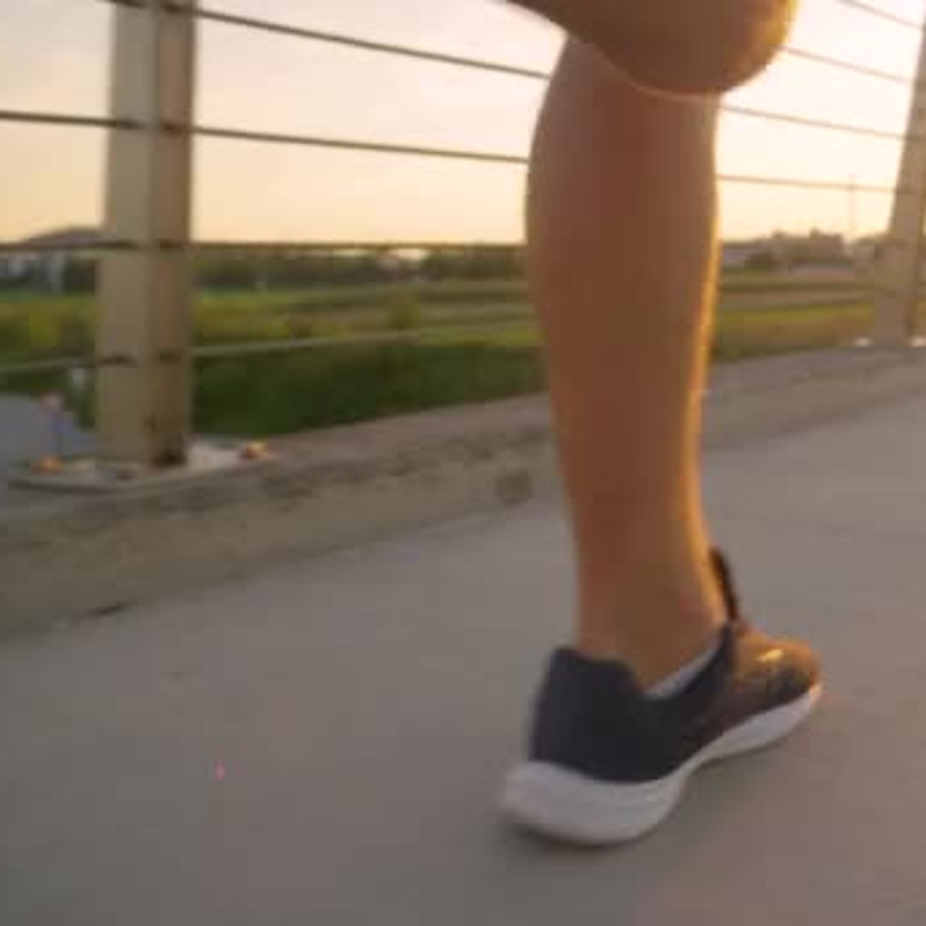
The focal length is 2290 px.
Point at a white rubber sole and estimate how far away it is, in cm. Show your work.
Location: (640, 800)
Edge pixels: (515, 821), (821, 694)
Size in the image = √((821 - 515)² + (821 - 694)²) = 331 px
Physical size ≈ 23.8 cm
Distance = focal length × physical size / size in the image = 2290 × 23.8 / 331 = 164.7 cm
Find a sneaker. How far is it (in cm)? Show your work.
Location: (651, 737)
Edge pixels: (504, 808), (810, 651)
Size in the image = √((810 - 504)² + (808 - 651)²) = 344 px
Physical size ≈ 25.3 cm
Distance = focal length × physical size / size in the image = 2290 × 25.3 / 344 = 168.4 cm
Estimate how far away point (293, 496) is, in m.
2.391
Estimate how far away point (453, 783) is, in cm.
175.4
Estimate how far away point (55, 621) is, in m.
2.121
